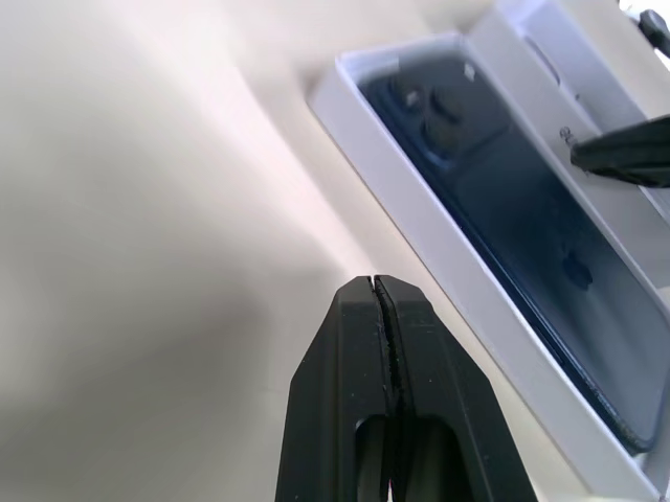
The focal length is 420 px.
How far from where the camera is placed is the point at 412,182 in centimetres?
12.2

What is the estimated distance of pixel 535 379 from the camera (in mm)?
120

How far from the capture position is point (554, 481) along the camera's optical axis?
122 mm

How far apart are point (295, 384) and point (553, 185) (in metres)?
0.152

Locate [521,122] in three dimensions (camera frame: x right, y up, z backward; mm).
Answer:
(83, 58, -182)

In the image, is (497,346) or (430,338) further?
(497,346)

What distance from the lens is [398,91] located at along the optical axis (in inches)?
5.46

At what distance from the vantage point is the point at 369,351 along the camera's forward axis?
65 millimetres

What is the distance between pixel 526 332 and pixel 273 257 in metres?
0.074

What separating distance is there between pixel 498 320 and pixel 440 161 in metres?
0.053

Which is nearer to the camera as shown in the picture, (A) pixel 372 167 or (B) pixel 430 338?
(B) pixel 430 338

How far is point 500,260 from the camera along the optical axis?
0.417 ft

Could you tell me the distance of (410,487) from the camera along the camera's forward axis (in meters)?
0.062

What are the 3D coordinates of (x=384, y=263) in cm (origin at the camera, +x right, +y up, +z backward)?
(1.6, -0.3, -12.8)

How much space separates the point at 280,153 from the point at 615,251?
0.489ft

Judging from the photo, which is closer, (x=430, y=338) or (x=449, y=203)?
(x=430, y=338)

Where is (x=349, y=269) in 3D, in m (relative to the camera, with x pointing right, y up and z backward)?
(0.004, -0.005, -0.121)

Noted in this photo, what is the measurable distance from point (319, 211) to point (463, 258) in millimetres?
44

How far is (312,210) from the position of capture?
12.3 centimetres

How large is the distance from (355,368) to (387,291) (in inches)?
0.90

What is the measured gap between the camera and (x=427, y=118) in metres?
0.141
